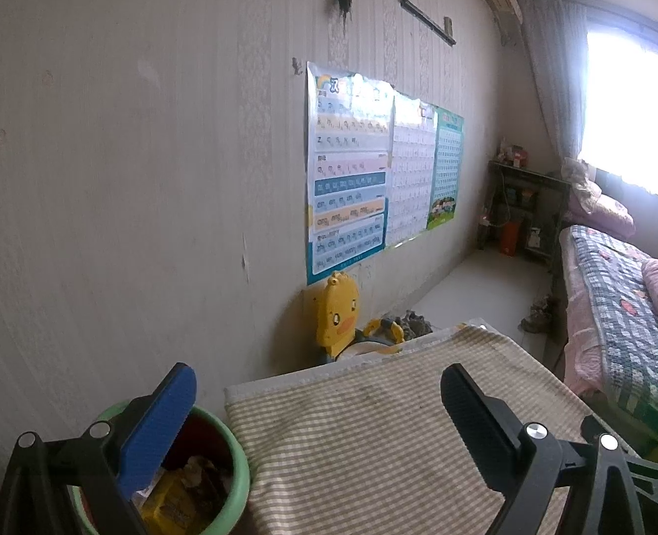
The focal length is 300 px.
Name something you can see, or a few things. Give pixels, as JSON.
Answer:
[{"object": "green bin", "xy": [225, 498]}]

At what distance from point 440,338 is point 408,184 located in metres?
0.731

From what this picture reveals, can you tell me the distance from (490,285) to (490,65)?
161.0cm

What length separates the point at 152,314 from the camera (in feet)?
1.676

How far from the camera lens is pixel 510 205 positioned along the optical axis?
7.188ft

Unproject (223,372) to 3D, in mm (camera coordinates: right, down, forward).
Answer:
(-264, 262, 693)

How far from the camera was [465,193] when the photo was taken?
171.1cm

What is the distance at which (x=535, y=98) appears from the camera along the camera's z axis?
1.815 metres

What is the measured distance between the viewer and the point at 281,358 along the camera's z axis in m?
0.851

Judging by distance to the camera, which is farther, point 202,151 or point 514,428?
point 202,151

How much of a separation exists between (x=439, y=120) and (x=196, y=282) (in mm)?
1204

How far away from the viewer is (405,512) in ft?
0.828

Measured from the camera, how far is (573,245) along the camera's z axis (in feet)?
4.060

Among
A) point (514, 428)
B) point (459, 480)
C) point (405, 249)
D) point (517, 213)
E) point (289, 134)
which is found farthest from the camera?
point (517, 213)

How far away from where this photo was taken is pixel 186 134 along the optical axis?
461mm

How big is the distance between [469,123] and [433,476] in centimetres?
178.4

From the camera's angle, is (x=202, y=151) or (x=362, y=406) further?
(x=202, y=151)

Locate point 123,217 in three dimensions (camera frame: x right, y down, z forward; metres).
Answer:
(-0.344, -0.089, 0.420)
